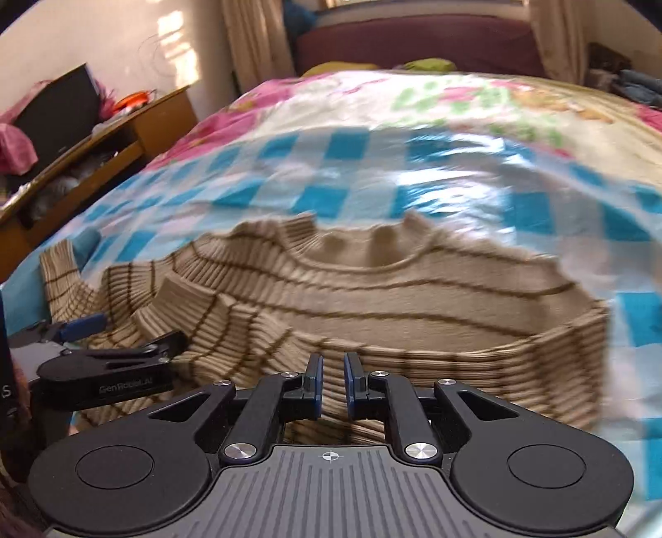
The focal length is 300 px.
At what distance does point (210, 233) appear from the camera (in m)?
0.299

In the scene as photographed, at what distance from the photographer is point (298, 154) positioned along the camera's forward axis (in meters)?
0.406

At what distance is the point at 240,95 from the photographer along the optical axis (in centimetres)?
203.0

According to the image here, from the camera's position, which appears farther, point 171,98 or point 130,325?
point 171,98

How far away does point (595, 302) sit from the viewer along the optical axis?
0.150 metres

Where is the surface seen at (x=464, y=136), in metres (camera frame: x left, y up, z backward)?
(-0.174, 0.196, -0.345)

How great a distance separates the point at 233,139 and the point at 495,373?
70.0 cm

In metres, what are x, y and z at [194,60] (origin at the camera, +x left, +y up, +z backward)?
(0.972, 1.605, -1.599)

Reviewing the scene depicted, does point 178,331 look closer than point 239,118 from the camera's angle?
Yes

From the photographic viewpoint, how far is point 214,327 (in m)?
0.223

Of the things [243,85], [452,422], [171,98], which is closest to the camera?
[452,422]

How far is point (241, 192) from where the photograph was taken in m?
0.371

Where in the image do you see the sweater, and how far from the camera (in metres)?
(414,286), 0.212 metres

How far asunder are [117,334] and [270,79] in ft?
7.200

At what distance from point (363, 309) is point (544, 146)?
35.2 centimetres

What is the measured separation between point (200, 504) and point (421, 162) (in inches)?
14.95

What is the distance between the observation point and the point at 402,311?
20.2cm

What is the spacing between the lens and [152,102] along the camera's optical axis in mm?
1053
